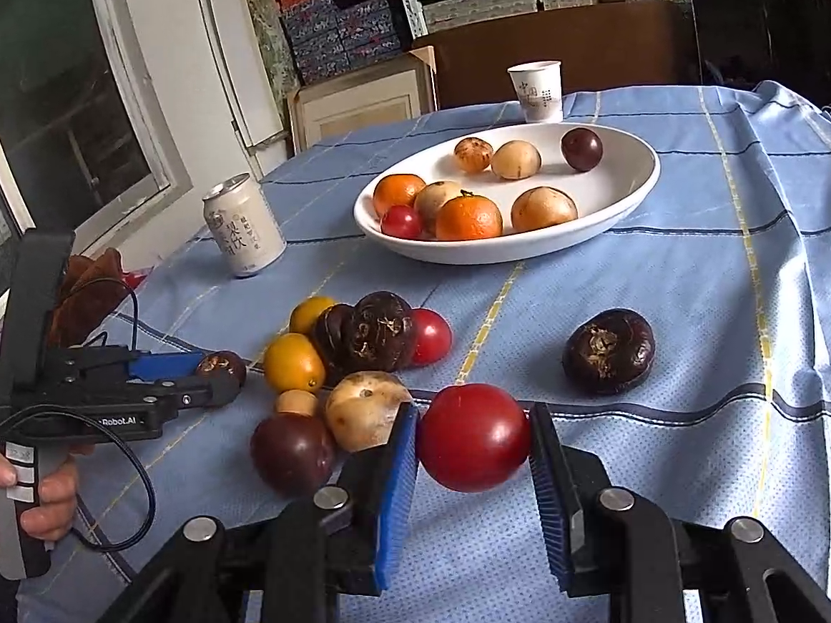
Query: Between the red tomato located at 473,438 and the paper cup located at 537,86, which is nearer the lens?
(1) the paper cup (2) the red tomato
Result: (2)
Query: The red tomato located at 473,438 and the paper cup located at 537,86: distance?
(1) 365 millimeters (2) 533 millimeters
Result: (2)
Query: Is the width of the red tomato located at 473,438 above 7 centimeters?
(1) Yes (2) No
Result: (2)
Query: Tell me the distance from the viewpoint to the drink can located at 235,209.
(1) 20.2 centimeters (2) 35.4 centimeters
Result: (2)
